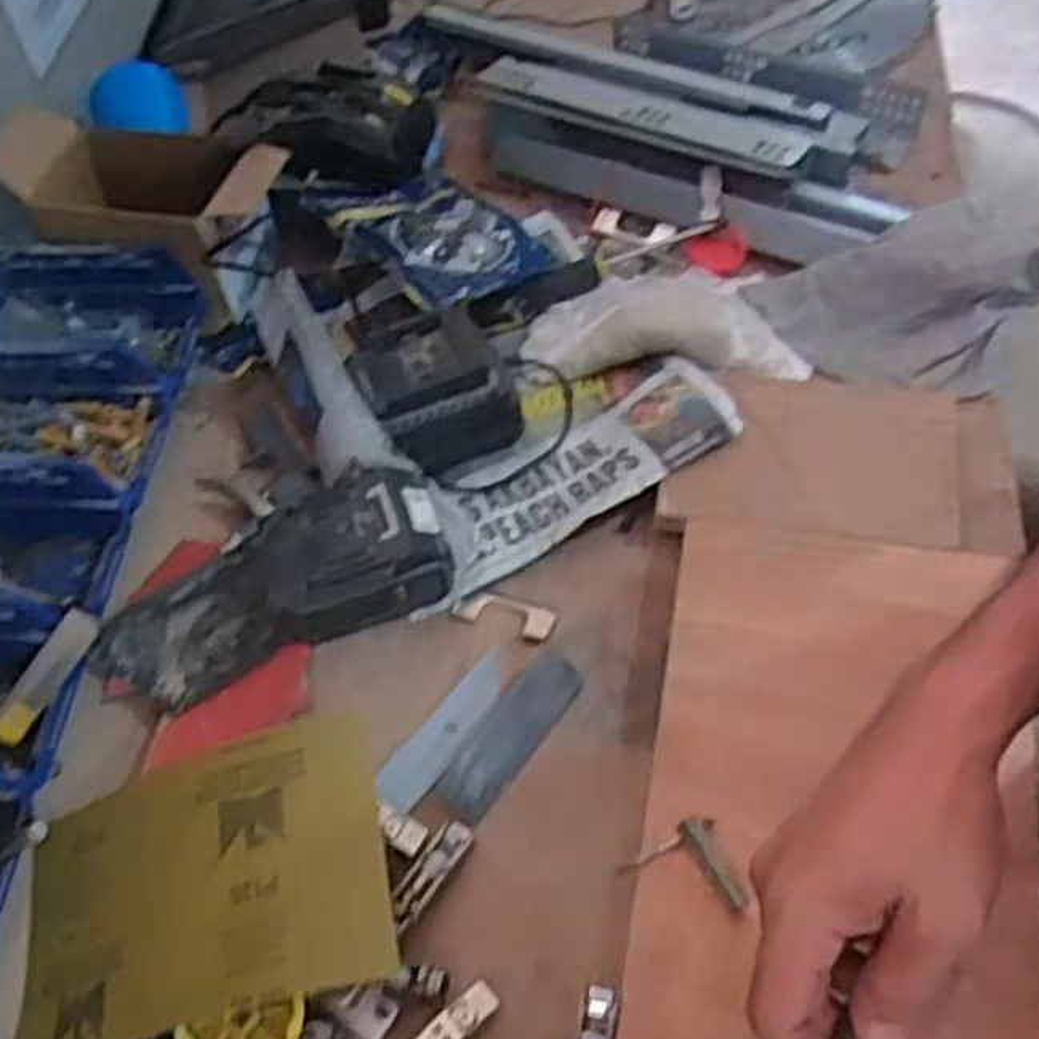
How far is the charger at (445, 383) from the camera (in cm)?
70.9
